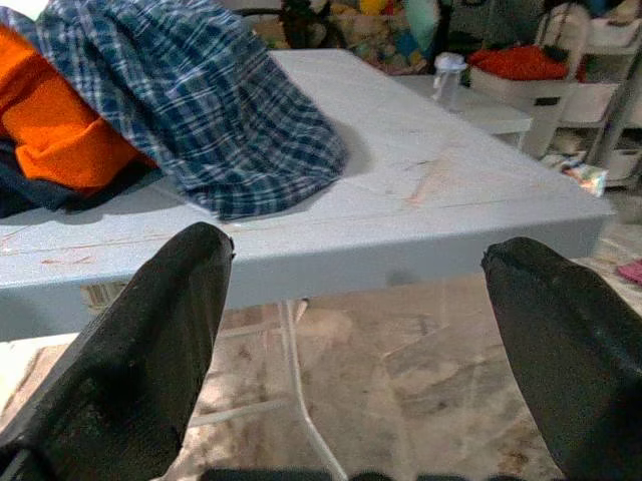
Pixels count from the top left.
I want to know how far the spot at pixel column 172, row 87 is from the camera.
(A) 29.0 cm
(B) 18.6 cm
(C) 45.3 cm
A

What's the straight distance from the spot at pixel column 357, row 463 over to the spot at pixel column 478, row 361?
(A) 44.1 cm
(B) 28.0 cm
A

Given the spot at pixel column 23, row 321 and the spot at pixel column 357, row 463, return the one closer to the camera.
(A) the spot at pixel column 357, row 463
(B) the spot at pixel column 23, row 321
B

Is the spot at pixel column 226, row 359 at a shallower depth than the spot at pixel column 223, row 85?
(A) Yes
(B) No
B

camera to the spot at pixel column 478, row 361 distance pls
(A) 192.2 cm
(B) 109.6 cm
B

Quick one: depth of the spot at pixel column 152, row 131?
(A) 10.8 cm
(B) 28.2 cm
(C) 17.5 cm
B

what is distance between the spot at pixel column 152, row 131 and the spot at pixel column 172, row 87
(A) 6.0 cm
(B) 3.6 cm
B

